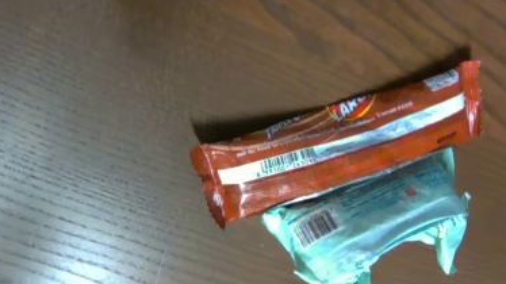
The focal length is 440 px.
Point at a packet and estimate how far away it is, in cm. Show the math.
Pixel: (338, 229)
Endpoints: (296, 273), (467, 214)
Size in the image = sqrt((467 - 296)^2 + (273 - 214)^2) = 181 px
True size: about 10.1 cm
Depth = focal length * true size / size in the image = 440 * 10.1 / 181 = 24.6 cm
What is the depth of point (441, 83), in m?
0.247
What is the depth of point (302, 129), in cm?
24.7
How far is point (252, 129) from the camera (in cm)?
25.2
